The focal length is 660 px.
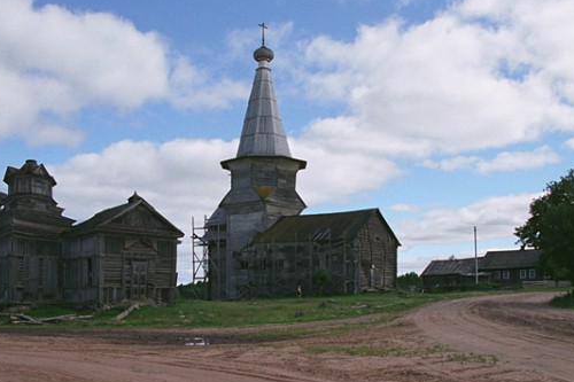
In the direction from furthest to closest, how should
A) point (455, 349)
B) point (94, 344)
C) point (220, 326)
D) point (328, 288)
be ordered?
point (328, 288)
point (220, 326)
point (94, 344)
point (455, 349)

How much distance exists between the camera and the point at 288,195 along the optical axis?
52928 mm

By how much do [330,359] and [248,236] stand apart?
37318mm

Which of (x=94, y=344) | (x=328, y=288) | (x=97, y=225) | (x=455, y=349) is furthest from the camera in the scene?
(x=328, y=288)

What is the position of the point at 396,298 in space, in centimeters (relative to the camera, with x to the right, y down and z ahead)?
(635, 626, 3841)

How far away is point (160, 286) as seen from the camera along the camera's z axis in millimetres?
34250

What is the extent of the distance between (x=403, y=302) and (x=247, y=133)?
23197mm

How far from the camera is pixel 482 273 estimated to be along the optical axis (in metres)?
73.2

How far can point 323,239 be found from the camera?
1797 inches

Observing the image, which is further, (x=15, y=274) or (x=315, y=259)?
(x=315, y=259)

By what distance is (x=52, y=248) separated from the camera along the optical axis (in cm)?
3381

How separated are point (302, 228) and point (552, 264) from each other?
19.1m

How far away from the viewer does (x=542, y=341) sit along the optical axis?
16.4 meters

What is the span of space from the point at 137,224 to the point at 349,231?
16.5 metres

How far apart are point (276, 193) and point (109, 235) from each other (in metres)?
21.3

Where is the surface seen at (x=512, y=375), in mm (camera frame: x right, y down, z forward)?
(3938, 3231, 11568)

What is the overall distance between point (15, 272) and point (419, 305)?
19550mm

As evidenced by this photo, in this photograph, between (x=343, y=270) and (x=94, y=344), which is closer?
(x=94, y=344)

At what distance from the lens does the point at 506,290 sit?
51.9 meters

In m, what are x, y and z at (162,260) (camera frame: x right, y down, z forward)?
(-6.57, 3.69, 34.63)

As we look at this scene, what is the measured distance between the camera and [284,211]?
52.1 m

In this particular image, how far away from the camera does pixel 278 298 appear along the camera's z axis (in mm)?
43747

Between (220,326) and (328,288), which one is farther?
(328,288)
